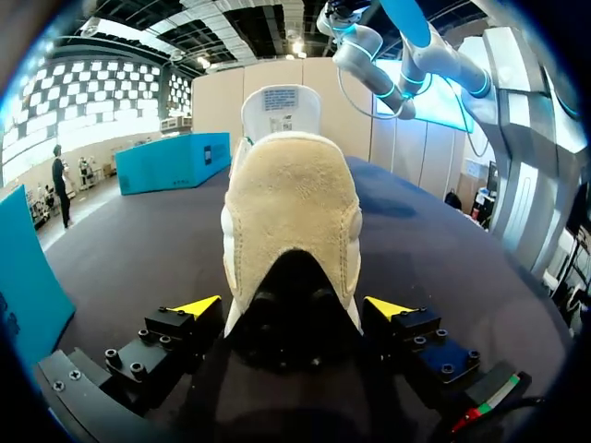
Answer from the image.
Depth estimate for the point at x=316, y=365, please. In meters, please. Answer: 0.097 meters or so.
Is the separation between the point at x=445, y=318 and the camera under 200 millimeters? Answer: yes
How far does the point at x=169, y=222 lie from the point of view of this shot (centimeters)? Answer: Around 27.0 centimeters.
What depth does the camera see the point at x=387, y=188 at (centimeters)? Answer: I'd estimate 45.9 centimeters.
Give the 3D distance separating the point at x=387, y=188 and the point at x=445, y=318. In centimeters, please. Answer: About 40.2 centimeters, straight-line.
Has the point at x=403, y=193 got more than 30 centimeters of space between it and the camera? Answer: yes
